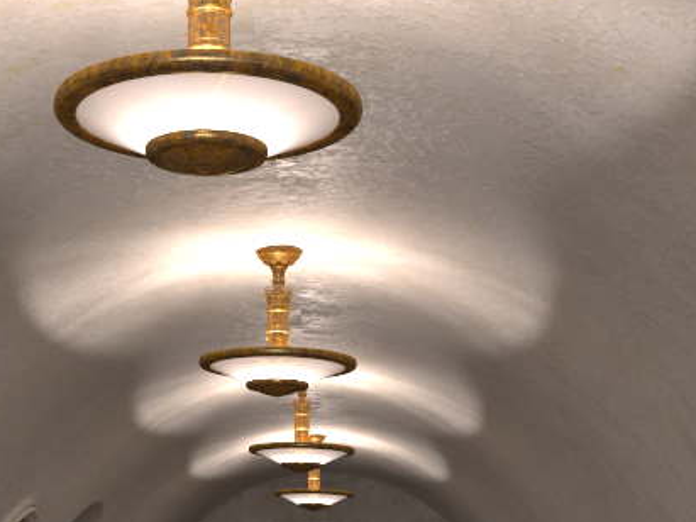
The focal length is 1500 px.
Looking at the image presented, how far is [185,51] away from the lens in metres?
4.45

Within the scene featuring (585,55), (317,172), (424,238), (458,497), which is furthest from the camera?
(458,497)

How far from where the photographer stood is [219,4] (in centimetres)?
495

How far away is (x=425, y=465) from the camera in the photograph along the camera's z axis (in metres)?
19.2

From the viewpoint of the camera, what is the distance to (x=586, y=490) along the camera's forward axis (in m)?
12.6

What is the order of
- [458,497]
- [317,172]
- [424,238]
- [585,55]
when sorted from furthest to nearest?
[458,497] > [424,238] > [317,172] > [585,55]

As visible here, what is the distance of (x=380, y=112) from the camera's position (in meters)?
7.07

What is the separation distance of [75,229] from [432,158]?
211cm

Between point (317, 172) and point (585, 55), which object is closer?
point (585, 55)

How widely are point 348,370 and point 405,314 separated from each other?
64.3 inches

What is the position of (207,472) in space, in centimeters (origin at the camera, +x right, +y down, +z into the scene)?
(-184, 278, 1966)

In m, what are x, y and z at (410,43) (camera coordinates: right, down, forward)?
(0.24, -0.88, 6.20)

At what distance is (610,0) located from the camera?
5260 millimetres

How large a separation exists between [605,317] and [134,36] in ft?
11.8

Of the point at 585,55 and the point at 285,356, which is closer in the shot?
the point at 585,55

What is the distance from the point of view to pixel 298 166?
8.03m

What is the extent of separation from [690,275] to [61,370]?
17.3 ft

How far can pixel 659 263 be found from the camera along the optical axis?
7281mm

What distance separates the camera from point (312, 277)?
10.5m

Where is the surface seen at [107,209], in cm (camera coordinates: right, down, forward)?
(-132, -29, 823)

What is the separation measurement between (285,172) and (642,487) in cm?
406

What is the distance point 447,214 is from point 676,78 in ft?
9.68
